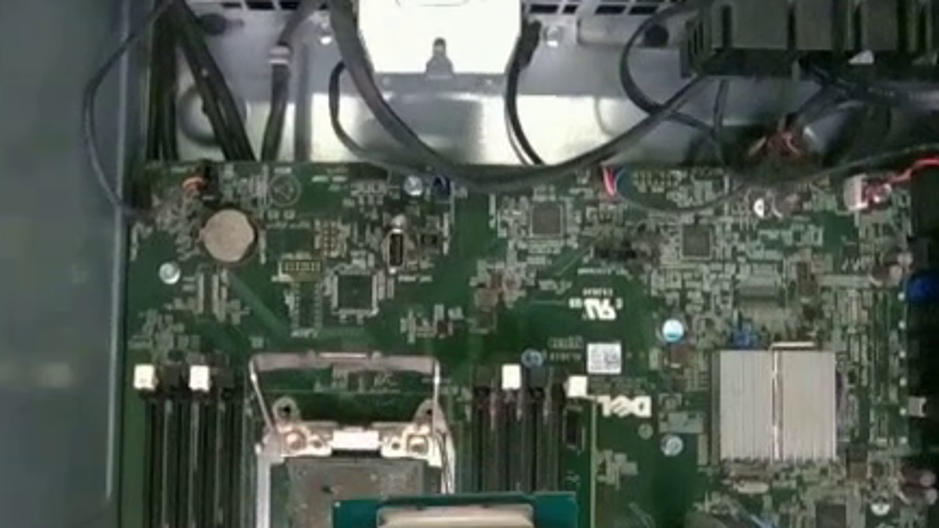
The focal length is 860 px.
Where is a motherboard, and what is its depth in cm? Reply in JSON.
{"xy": [669, 347], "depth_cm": 32.8}
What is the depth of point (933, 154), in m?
0.30
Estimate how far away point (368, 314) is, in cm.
33.1
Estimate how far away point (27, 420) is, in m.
0.26
